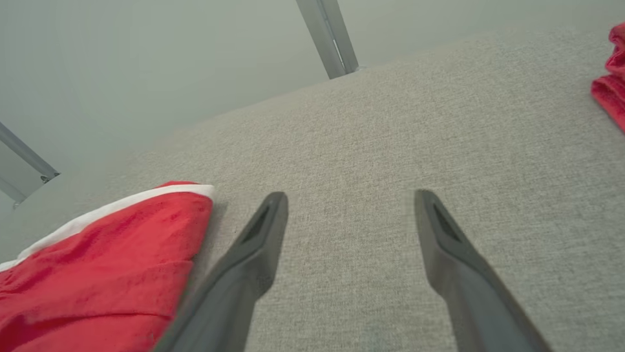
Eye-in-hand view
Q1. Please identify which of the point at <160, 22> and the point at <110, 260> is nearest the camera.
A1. The point at <110, 260>

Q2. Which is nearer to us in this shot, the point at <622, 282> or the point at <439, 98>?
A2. The point at <622, 282>

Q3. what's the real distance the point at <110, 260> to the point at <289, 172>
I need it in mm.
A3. Approximately 135 mm

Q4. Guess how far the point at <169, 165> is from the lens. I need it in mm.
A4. Approximately 377 mm

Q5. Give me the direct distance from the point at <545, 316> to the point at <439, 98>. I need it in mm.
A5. Approximately 180 mm

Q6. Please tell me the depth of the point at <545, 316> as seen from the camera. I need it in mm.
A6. Approximately 123 mm

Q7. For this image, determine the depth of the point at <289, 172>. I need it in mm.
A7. Approximately 262 mm

